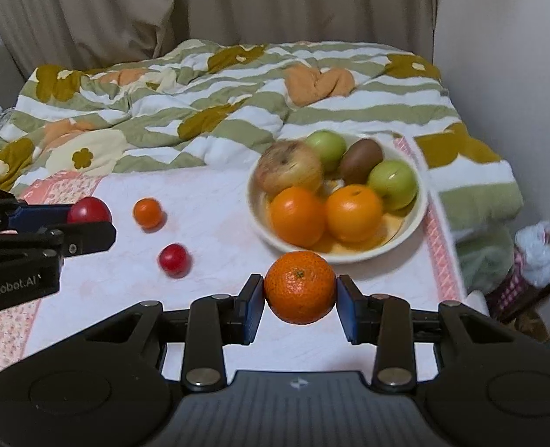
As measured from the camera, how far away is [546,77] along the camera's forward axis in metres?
0.51

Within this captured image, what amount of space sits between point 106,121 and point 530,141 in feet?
4.13

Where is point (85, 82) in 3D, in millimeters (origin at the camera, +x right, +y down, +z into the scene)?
(-718, -508, 992)

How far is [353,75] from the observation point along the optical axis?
0.91m

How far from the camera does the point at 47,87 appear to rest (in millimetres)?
968

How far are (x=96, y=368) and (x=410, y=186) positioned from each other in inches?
12.74

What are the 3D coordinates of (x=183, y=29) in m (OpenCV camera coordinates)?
(-0.436, -0.873, 1.268)

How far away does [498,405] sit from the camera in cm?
4.2

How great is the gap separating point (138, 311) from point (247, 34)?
1529 mm

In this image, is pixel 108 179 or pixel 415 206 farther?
pixel 108 179

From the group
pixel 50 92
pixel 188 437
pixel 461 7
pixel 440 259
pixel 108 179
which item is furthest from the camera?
pixel 50 92

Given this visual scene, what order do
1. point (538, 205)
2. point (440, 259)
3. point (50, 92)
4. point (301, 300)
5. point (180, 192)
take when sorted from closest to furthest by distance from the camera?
point (301, 300) → point (440, 259) → point (180, 192) → point (538, 205) → point (50, 92)

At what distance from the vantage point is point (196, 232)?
0.37m

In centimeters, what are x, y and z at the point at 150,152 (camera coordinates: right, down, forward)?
(-32.8, -18.1, 80.4)

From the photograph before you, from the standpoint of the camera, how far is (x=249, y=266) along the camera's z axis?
0.33m

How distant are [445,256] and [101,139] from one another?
902mm

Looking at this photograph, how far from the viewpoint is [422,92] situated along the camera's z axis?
819 mm

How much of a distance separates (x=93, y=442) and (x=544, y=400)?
78 mm

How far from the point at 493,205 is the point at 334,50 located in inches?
36.43

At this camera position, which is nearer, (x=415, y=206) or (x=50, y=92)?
(x=415, y=206)

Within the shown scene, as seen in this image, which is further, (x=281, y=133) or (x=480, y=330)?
(x=281, y=133)

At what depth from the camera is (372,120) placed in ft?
2.58

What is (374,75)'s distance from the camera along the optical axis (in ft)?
3.04
